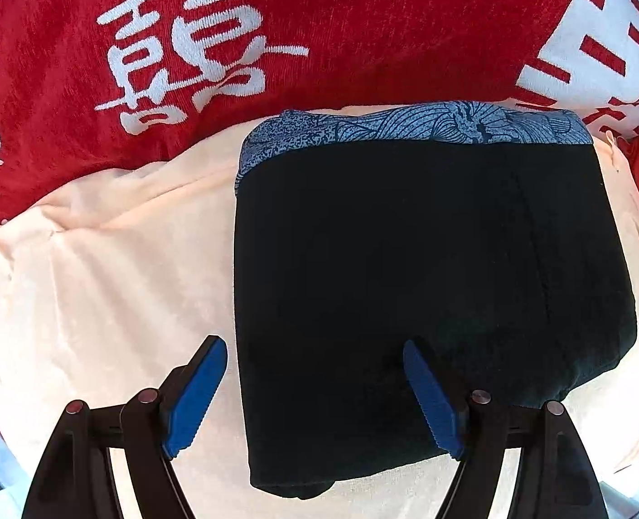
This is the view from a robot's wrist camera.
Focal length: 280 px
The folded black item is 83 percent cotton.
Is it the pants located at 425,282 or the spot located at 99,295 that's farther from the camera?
The spot located at 99,295

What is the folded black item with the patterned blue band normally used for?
It looks like a piece of clothing, so it is normally worn on the body.

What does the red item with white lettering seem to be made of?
It seems to be made of soft woven or plush fabric.

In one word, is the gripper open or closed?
Open

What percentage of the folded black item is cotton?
83 percent

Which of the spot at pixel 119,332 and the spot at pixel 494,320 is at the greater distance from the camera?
The spot at pixel 119,332

